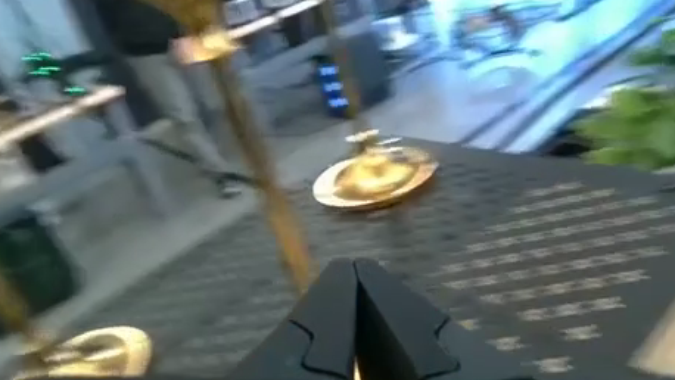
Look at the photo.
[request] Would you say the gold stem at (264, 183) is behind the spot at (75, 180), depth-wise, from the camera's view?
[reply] No.
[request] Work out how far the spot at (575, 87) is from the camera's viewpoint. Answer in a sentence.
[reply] The estimated depth of the spot at (575, 87) from the camera is 2.73 m.
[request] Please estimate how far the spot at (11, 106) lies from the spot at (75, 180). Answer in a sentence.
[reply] The spot at (11, 106) and the spot at (75, 180) are 0.67 m apart.
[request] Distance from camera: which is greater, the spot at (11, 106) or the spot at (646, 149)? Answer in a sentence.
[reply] Of the spot at (11, 106) and the spot at (646, 149), the one sitting further away is the spot at (11, 106).
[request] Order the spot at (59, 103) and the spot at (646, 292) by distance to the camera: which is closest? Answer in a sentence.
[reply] Depth-wise, of the spot at (59, 103) and the spot at (646, 292), the nearer is the spot at (646, 292).
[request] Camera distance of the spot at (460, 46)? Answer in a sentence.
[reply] Looking through the camera, the spot at (460, 46) is about 3.89 m away.
